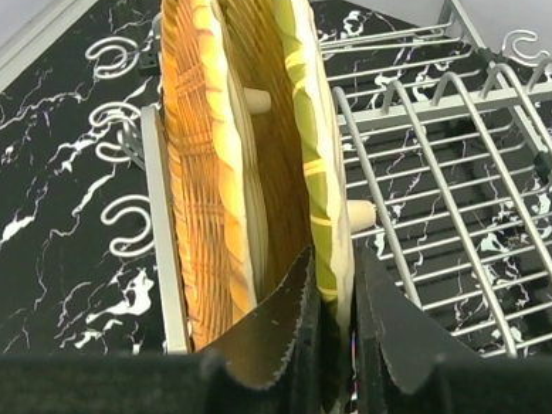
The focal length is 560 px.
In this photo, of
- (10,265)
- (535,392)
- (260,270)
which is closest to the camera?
(535,392)

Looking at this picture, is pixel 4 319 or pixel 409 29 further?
pixel 409 29

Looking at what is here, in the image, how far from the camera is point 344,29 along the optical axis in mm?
619

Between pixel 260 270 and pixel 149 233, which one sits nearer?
pixel 260 270

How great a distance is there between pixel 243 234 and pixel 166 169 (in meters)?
0.109

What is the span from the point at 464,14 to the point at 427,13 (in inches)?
2.25

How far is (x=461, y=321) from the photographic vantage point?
0.444 meters

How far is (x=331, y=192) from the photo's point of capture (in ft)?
0.375

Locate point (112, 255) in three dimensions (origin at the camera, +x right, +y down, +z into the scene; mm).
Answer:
(-134, 40, 482)

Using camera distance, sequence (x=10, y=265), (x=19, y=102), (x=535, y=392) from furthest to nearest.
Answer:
(x=19, y=102)
(x=10, y=265)
(x=535, y=392)

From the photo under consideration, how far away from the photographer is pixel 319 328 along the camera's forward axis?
0.113 m

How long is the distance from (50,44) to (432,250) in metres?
0.448

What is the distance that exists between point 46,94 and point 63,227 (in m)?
0.156

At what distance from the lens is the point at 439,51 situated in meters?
0.599

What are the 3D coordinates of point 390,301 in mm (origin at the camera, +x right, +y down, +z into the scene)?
(21, 17, 102)

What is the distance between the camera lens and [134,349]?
1.448 feet

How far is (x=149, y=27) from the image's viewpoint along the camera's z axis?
0.621m

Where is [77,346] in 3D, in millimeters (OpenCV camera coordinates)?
(-149, 106, 444)

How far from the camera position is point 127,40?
609 mm

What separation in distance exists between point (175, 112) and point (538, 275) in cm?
36.1

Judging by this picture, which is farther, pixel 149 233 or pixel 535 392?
pixel 149 233

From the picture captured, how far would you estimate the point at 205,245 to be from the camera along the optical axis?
0.197m

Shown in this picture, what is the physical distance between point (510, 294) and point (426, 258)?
77 millimetres
